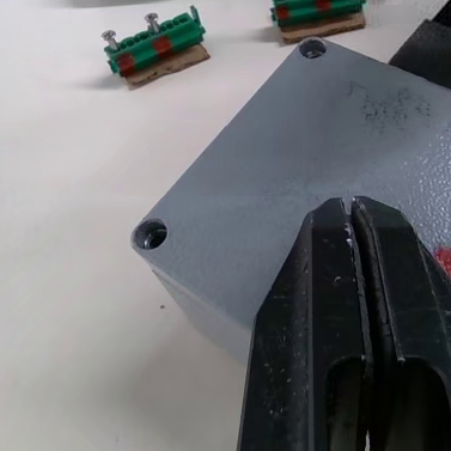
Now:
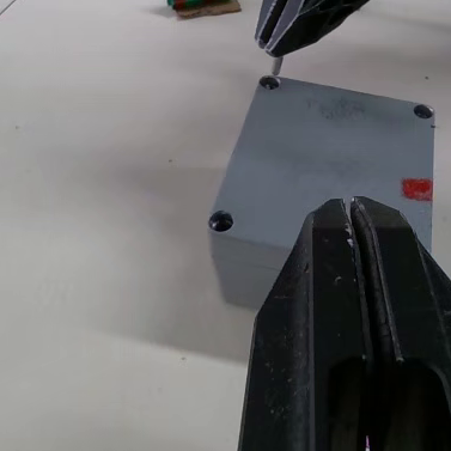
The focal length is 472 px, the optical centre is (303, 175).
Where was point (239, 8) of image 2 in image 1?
[207, 55]
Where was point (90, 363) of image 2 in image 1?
out of view
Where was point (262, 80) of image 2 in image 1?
moved
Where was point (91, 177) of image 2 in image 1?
[51, 366]
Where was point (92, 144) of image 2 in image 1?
[45, 307]
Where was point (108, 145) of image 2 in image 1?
[67, 304]
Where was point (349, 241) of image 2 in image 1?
on the gripper
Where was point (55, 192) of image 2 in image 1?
[0, 406]
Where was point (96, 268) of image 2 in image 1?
out of view
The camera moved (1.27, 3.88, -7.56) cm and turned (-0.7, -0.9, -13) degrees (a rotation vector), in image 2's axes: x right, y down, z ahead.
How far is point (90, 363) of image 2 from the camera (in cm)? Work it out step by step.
In image 1: out of view, so can't triangulate
Estimated depth ≈ 17.4 cm
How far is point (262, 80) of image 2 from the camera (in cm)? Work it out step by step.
In image 1: it moved, so can't triangulate
Estimated depth ≈ 18.3 cm
